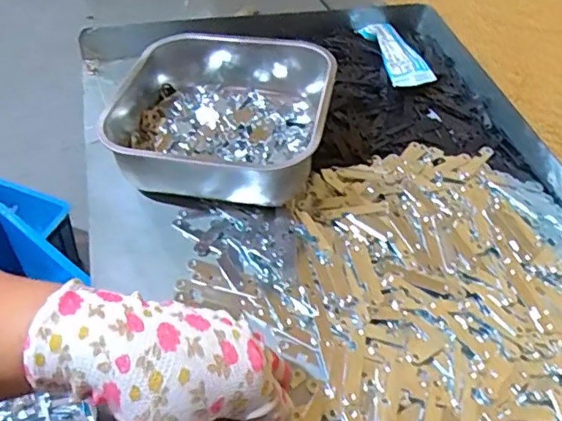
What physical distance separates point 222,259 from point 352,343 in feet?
0.377

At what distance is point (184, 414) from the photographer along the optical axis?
281mm

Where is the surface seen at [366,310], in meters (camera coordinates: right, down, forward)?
(0.059, 0.070, 0.409)

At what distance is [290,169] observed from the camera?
1.355 ft

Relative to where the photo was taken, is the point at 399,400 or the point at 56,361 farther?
the point at 399,400

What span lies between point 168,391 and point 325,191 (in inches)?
9.91

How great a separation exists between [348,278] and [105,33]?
36.7 cm

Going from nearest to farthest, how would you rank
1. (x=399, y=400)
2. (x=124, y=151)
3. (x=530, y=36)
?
1. (x=399, y=400)
2. (x=124, y=151)
3. (x=530, y=36)

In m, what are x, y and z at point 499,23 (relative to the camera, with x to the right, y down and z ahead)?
(0.631, -0.542, 1.652)

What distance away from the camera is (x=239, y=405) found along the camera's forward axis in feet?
0.968

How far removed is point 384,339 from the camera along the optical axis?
1.316ft

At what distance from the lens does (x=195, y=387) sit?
0.281 m

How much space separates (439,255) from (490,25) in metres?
1.446

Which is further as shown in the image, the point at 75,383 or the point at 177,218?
the point at 177,218

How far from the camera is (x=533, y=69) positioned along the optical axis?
5.167 feet

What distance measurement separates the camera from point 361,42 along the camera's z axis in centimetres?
62.8

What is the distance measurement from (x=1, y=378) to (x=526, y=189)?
0.433 meters

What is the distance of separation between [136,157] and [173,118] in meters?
0.106

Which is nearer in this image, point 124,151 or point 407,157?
point 124,151

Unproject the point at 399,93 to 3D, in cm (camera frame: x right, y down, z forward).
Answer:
(11.9, -11.8, 57.3)

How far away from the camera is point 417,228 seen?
462mm

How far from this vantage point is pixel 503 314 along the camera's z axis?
16.55 inches

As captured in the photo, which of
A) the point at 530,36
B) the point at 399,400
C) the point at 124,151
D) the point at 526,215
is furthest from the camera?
the point at 530,36
